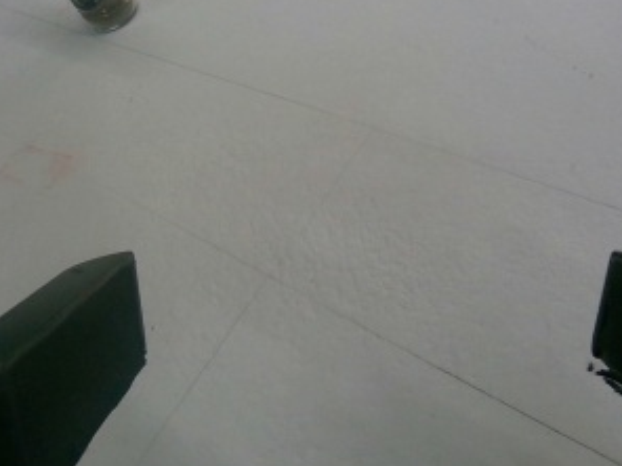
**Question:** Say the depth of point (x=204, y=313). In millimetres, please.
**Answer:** I'd estimate 199mm.

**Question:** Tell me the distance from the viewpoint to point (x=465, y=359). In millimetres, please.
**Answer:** Roughly 166mm from the viewpoint.

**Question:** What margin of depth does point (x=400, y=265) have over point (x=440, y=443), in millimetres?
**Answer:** Just about 36mm.

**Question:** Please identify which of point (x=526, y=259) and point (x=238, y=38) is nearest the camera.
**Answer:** Point (x=526, y=259) is closest.

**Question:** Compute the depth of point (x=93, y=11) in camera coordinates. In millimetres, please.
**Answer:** Around 319mm.

